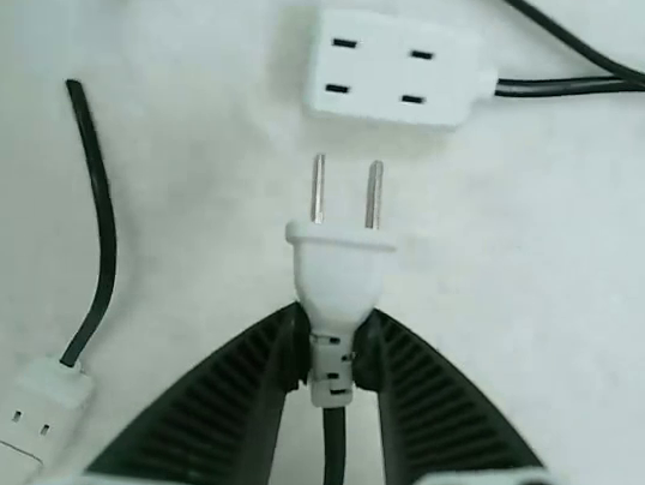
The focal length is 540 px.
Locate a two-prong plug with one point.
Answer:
(338, 257)

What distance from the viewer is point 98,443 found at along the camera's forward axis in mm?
246

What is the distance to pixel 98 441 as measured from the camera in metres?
0.25

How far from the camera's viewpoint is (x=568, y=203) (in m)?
0.18

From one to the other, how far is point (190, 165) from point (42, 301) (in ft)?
0.28

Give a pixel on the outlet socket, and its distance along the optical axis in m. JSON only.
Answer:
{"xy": [389, 69], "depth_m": 0.150}

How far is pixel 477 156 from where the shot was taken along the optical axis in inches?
7.02

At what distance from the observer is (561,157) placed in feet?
0.58

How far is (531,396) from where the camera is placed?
21.4 cm

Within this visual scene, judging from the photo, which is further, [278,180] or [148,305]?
[148,305]

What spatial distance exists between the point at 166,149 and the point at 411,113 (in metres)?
0.09

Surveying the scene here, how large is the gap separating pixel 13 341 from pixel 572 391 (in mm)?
228

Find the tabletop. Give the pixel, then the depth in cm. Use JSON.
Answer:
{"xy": [580, 280], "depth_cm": 19.2}

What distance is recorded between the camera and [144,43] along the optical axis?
17.6cm

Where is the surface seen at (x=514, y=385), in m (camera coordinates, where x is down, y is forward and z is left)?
(0.058, 0.213, -0.077)

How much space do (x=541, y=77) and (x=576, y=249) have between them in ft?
0.20

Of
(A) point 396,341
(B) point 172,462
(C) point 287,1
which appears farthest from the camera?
(C) point 287,1

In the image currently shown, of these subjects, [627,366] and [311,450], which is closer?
[627,366]

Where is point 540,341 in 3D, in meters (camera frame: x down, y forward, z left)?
(0.038, 0.204, -0.084)

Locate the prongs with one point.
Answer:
(373,195)

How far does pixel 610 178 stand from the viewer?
0.18 meters
